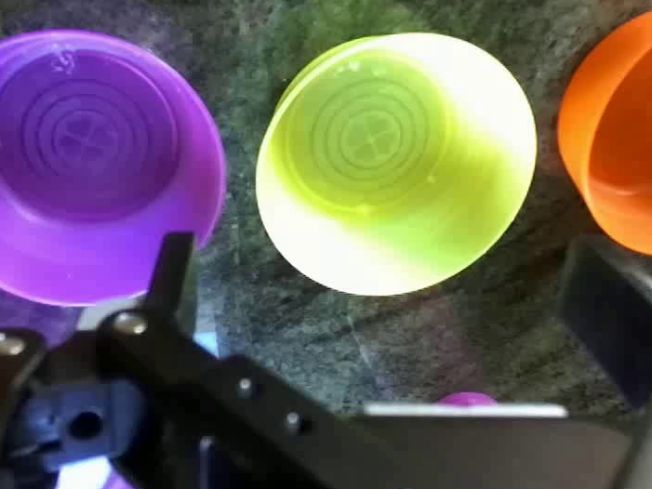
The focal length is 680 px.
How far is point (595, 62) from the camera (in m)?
0.312
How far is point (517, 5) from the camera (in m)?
0.311
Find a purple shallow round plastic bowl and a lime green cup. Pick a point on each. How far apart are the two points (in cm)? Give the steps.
Purple shallow round plastic bowl: at (69, 149), depth ≈ 31.1 cm
Lime green cup: at (399, 144), depth ≈ 32.9 cm
Offset across the image ≈ 15.4 cm
Depth offset = 32.9 - 31.1 = 1.8 cm
Distance = √(offset across the image² + depth offset²) = √(15.4² + 1.8²) = 15.5 cm
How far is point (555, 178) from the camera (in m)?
0.352
